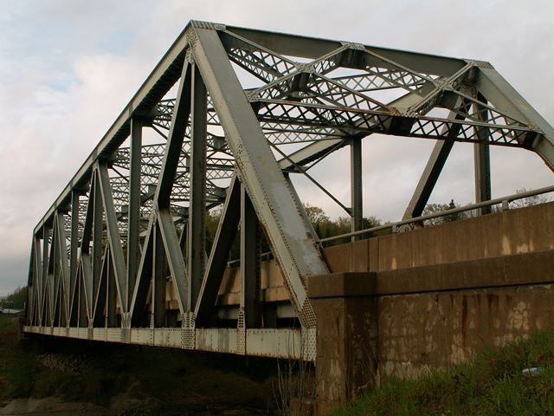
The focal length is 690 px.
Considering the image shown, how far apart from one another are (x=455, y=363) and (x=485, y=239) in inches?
57.9

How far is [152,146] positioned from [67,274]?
26.4ft

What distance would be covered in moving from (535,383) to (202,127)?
35.1ft

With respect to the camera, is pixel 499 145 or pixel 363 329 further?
pixel 499 145

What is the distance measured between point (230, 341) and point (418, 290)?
17.5ft

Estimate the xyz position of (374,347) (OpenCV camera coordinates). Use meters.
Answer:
(1.12, 1.61, 7.90)

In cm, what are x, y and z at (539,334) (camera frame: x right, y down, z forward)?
(225, 108, 586)

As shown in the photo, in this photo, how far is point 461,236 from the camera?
779cm

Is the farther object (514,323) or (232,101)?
(232,101)

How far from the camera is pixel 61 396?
3512cm

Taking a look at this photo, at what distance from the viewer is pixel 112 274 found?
23.3 meters

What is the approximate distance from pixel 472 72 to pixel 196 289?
28.2 ft

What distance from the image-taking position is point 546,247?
22.3ft

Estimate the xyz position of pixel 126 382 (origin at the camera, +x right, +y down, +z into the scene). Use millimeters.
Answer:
(-7828, 9091, 35750)

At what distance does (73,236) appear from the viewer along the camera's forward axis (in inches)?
1369

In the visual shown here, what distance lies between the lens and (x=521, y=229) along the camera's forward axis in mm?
7102

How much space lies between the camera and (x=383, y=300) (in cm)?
793

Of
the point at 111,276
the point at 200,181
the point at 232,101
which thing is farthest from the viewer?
the point at 111,276

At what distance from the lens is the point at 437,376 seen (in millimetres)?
6422

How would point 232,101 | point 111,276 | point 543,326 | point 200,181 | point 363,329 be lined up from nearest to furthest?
point 543,326, point 363,329, point 232,101, point 200,181, point 111,276

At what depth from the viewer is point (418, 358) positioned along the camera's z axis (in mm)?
7344

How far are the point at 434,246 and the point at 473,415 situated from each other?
308 cm
